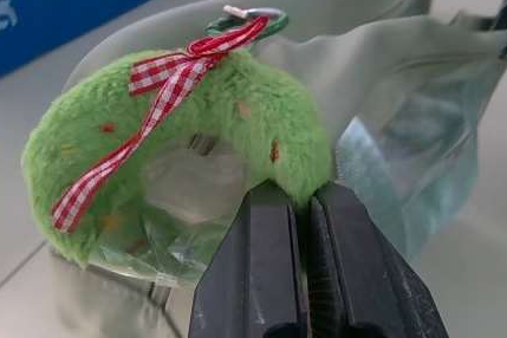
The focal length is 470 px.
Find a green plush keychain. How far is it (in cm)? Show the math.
Location: (149, 99)
Opposite edges: (29, 188), (312, 100)
Apparent span = sqrt((312 - 29)^2 + (188 - 100)^2) = 296 px
Physical span ≈ 6.3 cm
Depth = focal length * physical span / apparent span = 470 * 6.3 / 296 = 10.0 cm
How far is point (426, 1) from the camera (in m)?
0.232
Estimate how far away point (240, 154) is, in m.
0.099
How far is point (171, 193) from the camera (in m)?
0.112
